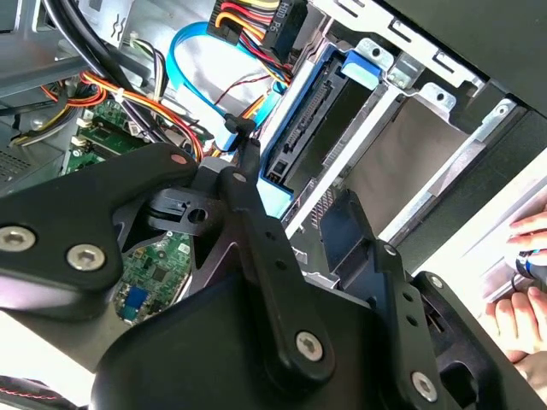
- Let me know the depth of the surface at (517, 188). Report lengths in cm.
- 34.1 cm.
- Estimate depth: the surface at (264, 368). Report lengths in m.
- 0.063 m.
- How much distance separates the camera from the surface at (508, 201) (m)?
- 0.349 m.
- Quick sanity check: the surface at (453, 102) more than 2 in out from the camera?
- Yes.
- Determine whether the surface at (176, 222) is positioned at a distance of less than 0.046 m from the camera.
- No.
